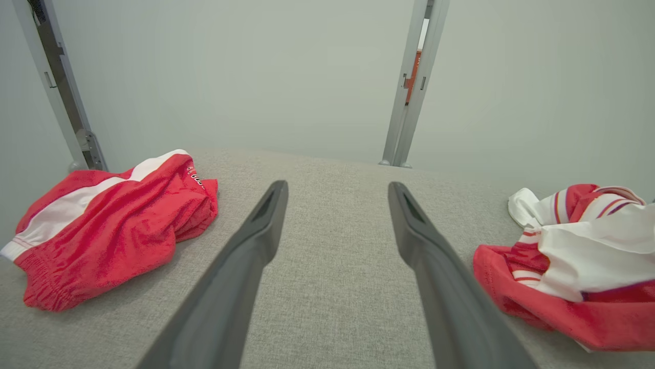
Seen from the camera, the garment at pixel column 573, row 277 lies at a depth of 20.3 cm.
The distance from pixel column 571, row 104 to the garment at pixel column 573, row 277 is 73.9 cm.
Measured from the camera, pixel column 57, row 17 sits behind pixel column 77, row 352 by 48.4 cm.
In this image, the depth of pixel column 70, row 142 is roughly 60.8 cm.
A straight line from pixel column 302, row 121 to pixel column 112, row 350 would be 66.5 cm long.
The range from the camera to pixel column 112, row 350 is 17.9 cm.
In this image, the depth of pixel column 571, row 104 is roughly 68.0 cm.
